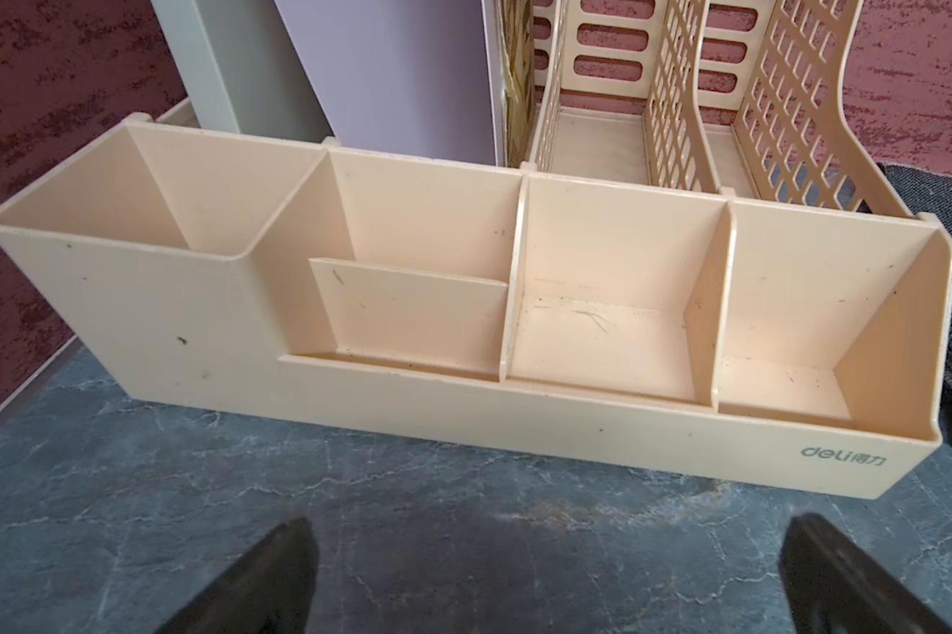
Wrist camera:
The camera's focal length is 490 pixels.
the tan slotted file organizer at 462,298 L-R distance from jaws ... 3.5 centimetres left.
jaw tips to the tan slotted file organizer at 462,298 forward along the tool axis ... 10.4 centimetres.
